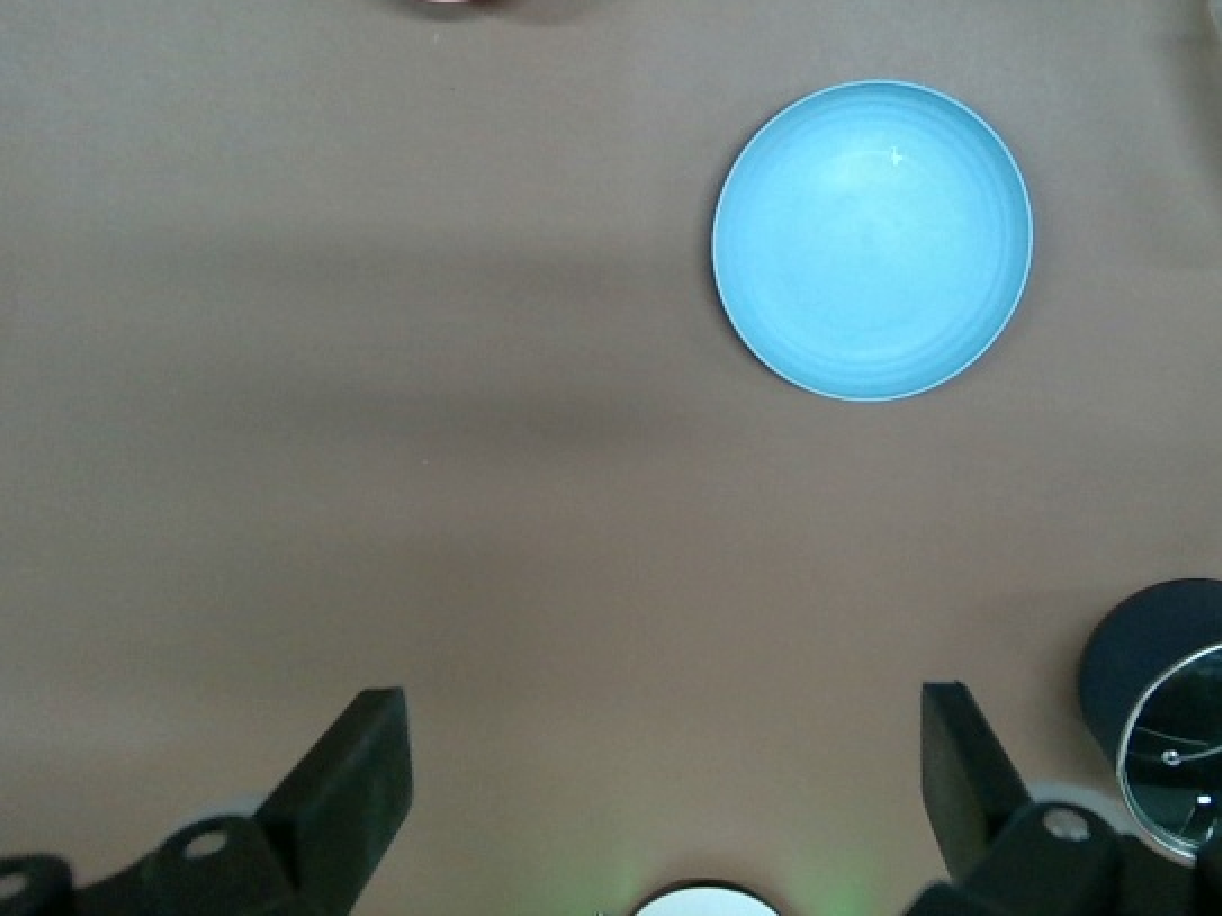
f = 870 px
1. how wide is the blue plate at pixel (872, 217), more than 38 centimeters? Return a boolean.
False
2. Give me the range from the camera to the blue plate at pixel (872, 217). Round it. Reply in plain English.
56 centimeters.
